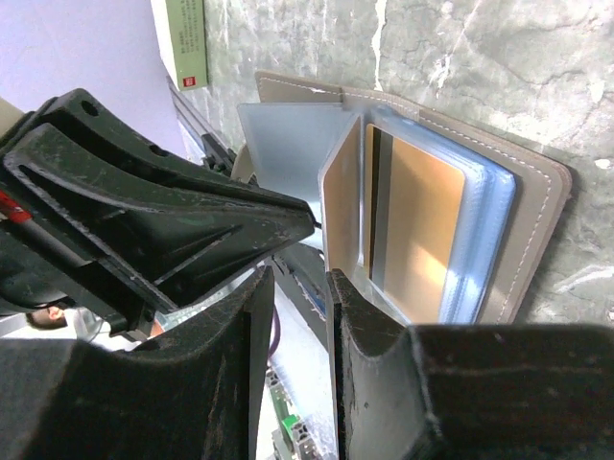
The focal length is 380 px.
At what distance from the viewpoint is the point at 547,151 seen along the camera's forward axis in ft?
0.34

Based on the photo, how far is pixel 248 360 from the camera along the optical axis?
9.7 centimetres

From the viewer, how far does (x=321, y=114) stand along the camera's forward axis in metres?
0.17

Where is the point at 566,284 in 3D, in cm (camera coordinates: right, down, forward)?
(7.7, 1.7, 11.4)

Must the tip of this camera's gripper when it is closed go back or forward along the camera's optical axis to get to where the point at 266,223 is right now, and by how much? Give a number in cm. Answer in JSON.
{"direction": "forward", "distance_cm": 3.0}

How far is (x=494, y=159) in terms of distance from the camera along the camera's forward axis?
0.395 feet

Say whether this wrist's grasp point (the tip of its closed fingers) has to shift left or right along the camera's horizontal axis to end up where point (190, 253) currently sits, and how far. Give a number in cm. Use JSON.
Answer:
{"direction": "left", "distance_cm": 5.6}

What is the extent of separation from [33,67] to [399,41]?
580 mm

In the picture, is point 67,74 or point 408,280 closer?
point 408,280

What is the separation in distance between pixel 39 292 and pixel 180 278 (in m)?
0.06

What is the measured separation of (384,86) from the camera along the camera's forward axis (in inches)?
6.12

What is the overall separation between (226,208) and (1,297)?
0.11 metres

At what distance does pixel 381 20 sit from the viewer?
143mm

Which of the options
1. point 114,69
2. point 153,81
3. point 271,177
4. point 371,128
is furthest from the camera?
point 153,81

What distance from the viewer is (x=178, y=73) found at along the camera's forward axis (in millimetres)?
373

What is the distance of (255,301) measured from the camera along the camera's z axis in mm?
108

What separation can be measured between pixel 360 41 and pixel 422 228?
8.3cm

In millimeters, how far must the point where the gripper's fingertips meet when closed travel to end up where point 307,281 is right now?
189

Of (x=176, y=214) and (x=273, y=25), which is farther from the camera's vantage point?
(x=273, y=25)

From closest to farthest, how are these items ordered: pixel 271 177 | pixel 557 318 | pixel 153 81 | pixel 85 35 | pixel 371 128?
pixel 557 318 → pixel 371 128 → pixel 271 177 → pixel 85 35 → pixel 153 81

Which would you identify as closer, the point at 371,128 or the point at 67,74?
the point at 371,128

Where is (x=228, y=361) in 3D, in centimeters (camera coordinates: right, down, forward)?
(-1.7, 2.7, 7.5)

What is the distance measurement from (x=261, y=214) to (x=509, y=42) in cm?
11.7

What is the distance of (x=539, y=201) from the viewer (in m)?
0.11

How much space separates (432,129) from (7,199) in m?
0.16

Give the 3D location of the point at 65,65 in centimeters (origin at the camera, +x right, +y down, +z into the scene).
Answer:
(-35.3, -23.0, 53.0)

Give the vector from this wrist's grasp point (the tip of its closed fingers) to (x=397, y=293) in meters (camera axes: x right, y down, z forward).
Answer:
(0.044, 0.016, 0.036)
